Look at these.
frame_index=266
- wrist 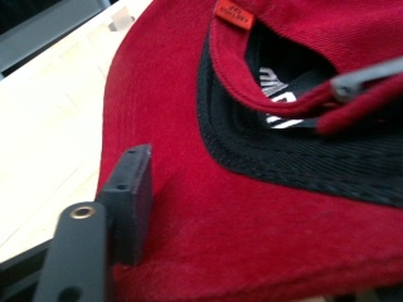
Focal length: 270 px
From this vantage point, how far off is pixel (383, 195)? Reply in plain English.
7.1 cm or so.
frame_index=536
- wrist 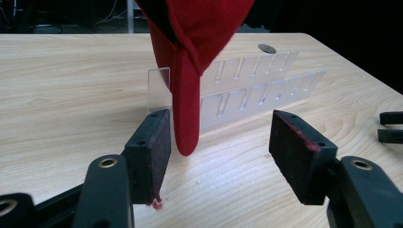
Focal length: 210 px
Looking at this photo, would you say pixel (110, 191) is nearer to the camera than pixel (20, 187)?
yes
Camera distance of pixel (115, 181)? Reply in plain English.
I'd say 5.9 cm.
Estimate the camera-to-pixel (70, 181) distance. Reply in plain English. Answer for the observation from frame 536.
21.5 cm, roughly.
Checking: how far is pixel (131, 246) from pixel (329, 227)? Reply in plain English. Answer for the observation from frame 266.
Somewhere around 5.2 cm.
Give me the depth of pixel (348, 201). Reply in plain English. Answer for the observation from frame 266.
Approximately 7.4 cm.
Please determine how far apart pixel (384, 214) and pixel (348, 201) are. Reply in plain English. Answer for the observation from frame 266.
About 0.8 cm, straight-line.
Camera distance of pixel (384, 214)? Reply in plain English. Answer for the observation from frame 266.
Approximately 6.8 cm.
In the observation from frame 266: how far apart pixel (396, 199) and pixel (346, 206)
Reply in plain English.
Just about 1.0 cm.
